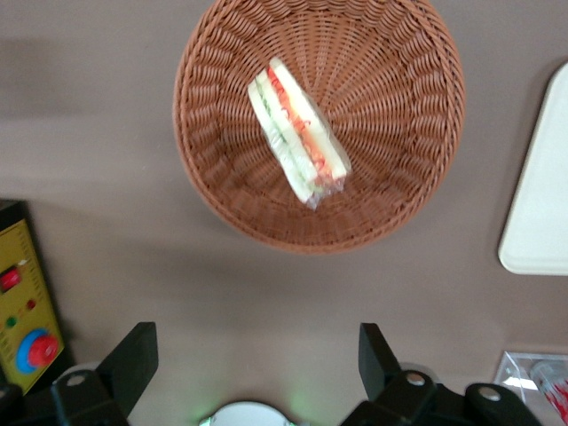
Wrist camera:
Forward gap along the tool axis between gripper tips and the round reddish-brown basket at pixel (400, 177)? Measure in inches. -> Estimated 9.6 in.
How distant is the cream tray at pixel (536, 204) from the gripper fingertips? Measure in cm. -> That's about 42.3 cm.
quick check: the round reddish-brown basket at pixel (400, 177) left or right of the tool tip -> Hmm, right.
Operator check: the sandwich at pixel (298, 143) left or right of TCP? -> Easy: right.
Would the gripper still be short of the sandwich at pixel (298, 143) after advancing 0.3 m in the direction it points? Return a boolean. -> False
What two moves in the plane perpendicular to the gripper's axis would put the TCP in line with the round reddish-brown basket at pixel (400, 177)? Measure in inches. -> Go 5.7 in right and 2.3 in up.
